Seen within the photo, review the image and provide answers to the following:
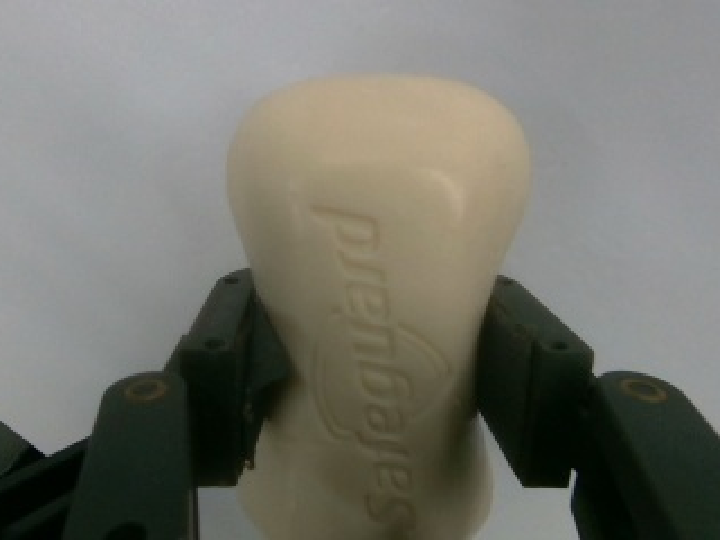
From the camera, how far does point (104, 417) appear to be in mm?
60

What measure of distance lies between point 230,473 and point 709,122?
0.147 m

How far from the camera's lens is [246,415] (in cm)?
7.6

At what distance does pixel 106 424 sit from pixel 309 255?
0.038 m

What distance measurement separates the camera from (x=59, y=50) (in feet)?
0.387

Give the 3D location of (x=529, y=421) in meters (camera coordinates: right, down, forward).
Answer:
(0.026, 0.023, 0.078)

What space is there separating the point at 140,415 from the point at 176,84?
9.3 centimetres

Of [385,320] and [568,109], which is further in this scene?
[568,109]

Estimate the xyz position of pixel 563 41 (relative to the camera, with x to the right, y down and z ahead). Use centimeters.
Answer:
(5.1, -5.8, 12.9)

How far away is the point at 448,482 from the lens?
8.7 centimetres

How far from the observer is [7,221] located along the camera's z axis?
0.127m

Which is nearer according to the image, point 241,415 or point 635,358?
point 241,415

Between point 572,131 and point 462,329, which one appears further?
point 572,131

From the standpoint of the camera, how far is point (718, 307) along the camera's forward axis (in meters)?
0.151

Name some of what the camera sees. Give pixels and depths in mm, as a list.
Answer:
- cream soap bar (381,280): 80 mm

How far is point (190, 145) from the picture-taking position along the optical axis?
127 millimetres

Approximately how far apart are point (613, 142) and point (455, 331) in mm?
85

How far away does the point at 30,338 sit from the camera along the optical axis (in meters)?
0.136
